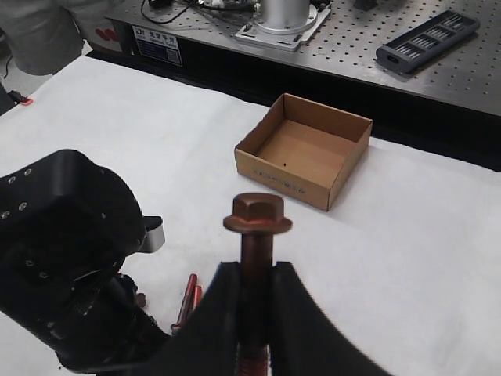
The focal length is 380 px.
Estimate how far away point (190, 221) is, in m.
0.531
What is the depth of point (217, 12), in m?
0.789
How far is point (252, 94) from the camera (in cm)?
71.6
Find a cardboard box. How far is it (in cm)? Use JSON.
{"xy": [303, 150], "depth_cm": 59.5}
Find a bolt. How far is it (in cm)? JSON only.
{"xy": [258, 218], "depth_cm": 10.7}
